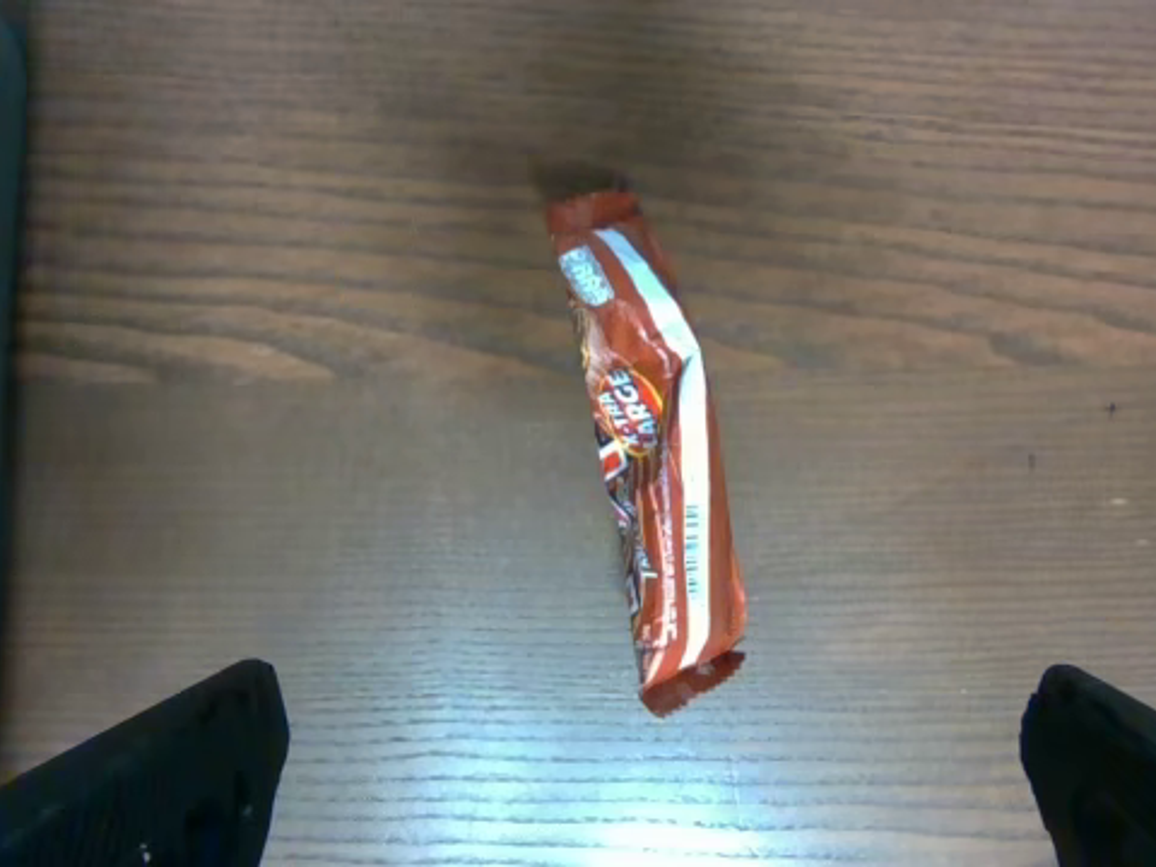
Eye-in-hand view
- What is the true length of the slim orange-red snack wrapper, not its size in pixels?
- 168 millimeters.
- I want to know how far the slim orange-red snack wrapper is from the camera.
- 258 millimeters.
